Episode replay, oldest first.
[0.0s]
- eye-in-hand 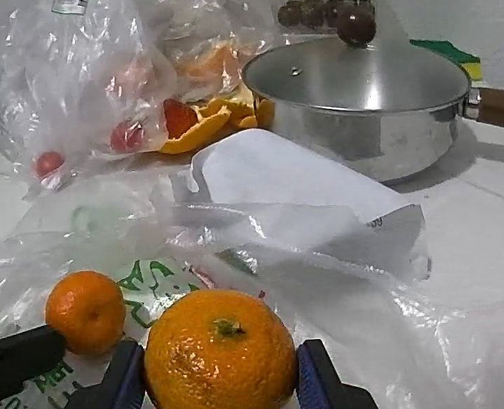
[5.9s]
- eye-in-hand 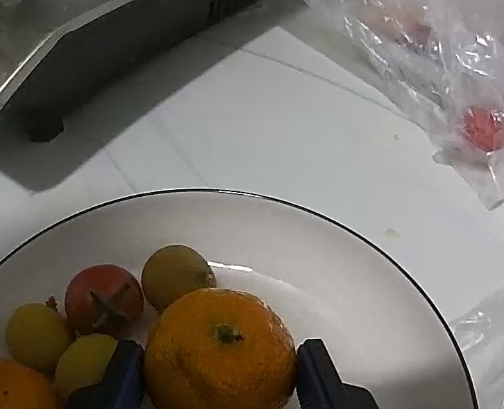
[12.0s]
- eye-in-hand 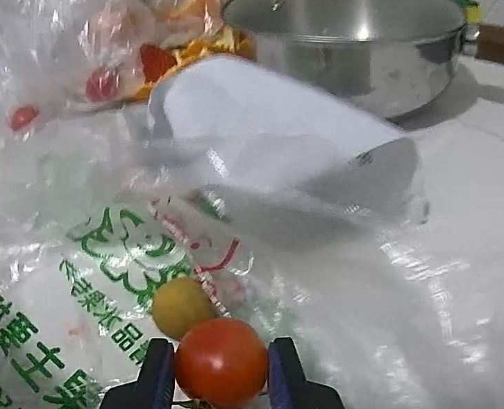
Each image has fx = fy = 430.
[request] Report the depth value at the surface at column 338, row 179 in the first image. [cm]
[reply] The camera is 17 centimeters from the surface at column 338, row 179 in the first image.
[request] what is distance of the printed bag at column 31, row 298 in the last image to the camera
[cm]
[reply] The printed bag at column 31, row 298 in the last image sits about 19 centimeters away.
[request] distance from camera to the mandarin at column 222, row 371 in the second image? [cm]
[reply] 10 centimeters.
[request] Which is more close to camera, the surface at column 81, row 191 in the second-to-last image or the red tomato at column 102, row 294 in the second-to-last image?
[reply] the red tomato at column 102, row 294 in the second-to-last image
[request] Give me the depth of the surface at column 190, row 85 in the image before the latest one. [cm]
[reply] The camera is 28 centimeters from the surface at column 190, row 85 in the image before the latest one.
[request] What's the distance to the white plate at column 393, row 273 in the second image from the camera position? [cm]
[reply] That's 14 centimeters.
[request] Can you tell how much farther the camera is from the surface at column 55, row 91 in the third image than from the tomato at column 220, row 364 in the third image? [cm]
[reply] My estimate is 19 centimeters.
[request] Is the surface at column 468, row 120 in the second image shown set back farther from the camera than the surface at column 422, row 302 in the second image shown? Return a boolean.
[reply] true
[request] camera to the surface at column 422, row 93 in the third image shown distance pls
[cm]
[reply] 24 centimeters or so.
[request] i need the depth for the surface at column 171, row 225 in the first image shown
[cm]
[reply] The camera is 17 centimeters from the surface at column 171, row 225 in the first image shown.
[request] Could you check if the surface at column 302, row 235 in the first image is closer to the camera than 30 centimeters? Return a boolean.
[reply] true
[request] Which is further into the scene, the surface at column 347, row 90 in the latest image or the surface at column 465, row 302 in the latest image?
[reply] The surface at column 347, row 90 in the latest image is further.
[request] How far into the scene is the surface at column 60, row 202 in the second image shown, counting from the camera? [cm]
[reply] Roughly 20 centimeters from the viewpoint.
